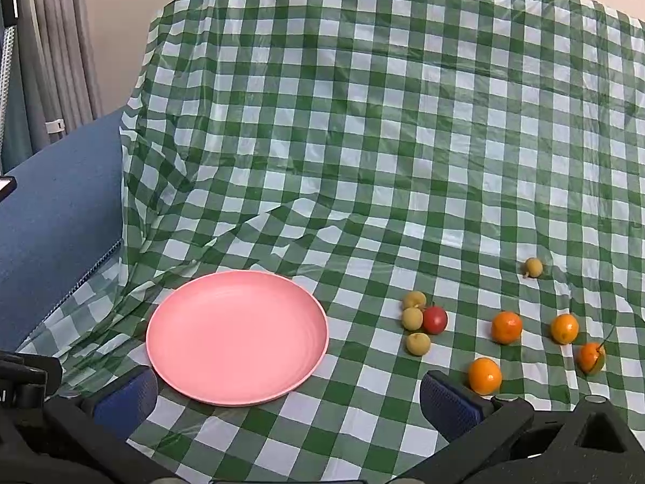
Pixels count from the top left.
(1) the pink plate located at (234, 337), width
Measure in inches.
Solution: 7.8in
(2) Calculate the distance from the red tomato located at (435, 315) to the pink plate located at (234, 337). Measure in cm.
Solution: 23.4cm
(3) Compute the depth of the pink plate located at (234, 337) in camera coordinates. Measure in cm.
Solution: 45.0cm
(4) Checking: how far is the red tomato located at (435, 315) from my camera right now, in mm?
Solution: 449mm
